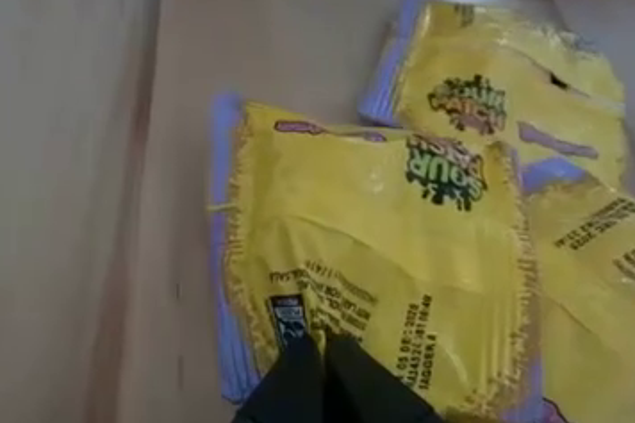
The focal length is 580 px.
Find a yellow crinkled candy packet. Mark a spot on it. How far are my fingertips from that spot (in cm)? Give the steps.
Where the fingertips would meet: pixel (307, 364), depth ≈ 10.9 cm
Yellow crinkled candy packet: pixel (462, 81), depth ≈ 16.6 cm
Forward = object depth - fingertip depth = 16.6 - 10.9 = 5.7 cm
Right of the fingertips ≈ 5.0 cm
Down from the fingertips ≈ -7.1 cm
Distance = √(forward² + right² + down²) = √(5.7² + 5.0² + (-7.1)²) = 10.4 cm
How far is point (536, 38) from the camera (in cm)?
18.7
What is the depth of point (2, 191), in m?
0.129
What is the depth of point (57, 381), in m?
0.103
